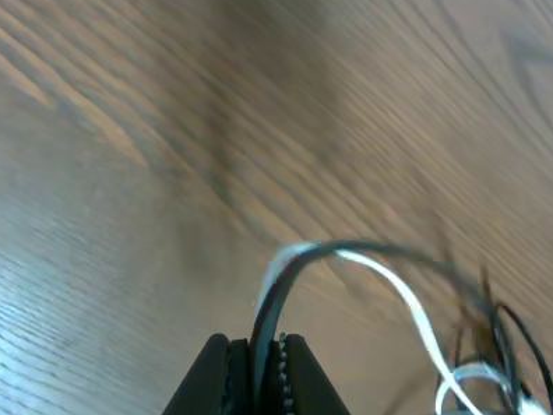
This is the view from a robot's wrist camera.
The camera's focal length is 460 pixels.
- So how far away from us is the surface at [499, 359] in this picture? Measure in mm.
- Approximately 378 mm
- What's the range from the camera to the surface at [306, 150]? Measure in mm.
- Approximately 307 mm
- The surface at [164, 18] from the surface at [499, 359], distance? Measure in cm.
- Approximately 36.2 cm
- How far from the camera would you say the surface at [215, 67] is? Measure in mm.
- Approximately 283 mm
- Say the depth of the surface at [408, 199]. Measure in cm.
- Approximately 34.0 cm
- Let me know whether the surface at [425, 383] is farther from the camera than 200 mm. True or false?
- True
